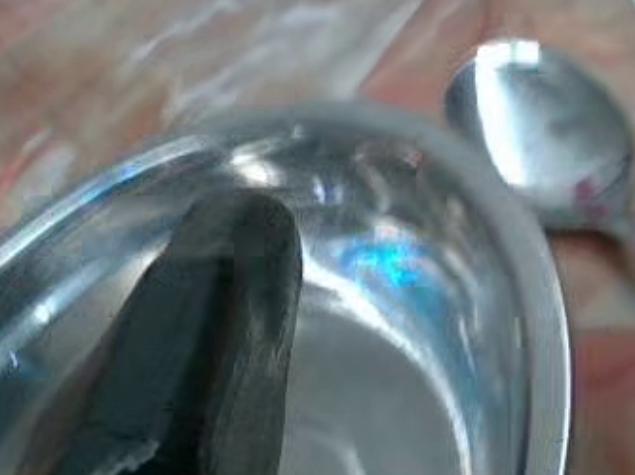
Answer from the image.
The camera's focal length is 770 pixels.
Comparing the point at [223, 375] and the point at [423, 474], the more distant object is the point at [423, 474].
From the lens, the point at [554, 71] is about 0.155 m away.
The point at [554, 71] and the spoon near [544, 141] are 0.019 m apart.
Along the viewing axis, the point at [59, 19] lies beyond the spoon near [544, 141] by 0.311 m.
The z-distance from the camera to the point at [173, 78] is 0.316 m.
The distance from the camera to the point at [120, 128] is 0.302 m.
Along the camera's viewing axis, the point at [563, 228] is 0.147 m out.
